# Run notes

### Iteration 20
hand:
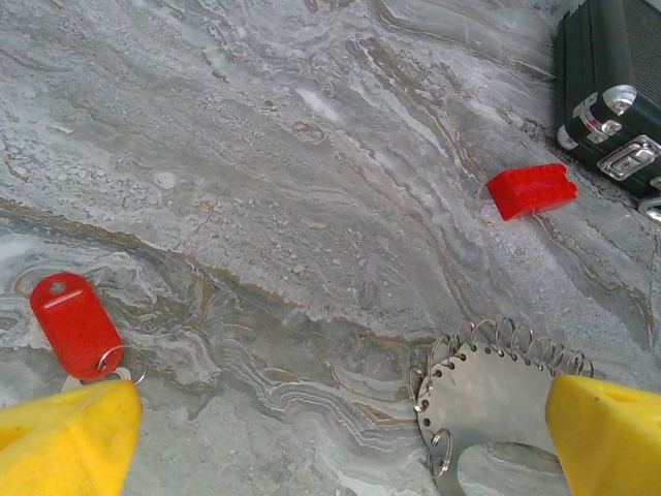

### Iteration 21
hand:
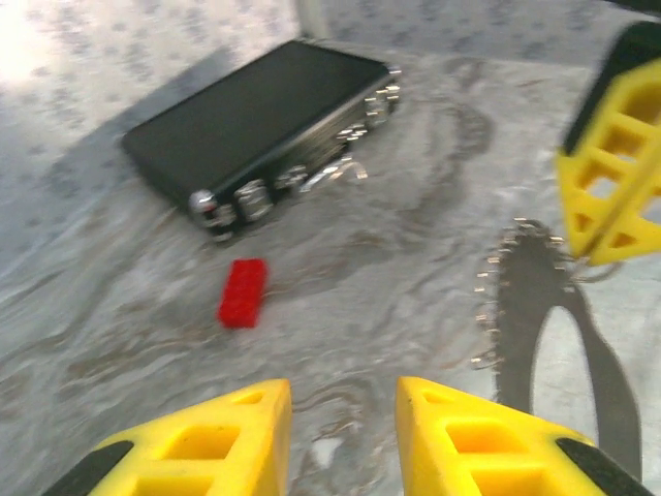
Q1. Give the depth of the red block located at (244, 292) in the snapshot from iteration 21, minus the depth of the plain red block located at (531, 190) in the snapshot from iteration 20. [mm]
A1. 77 mm

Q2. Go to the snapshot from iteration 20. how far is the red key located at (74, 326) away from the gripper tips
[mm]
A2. About 128 mm

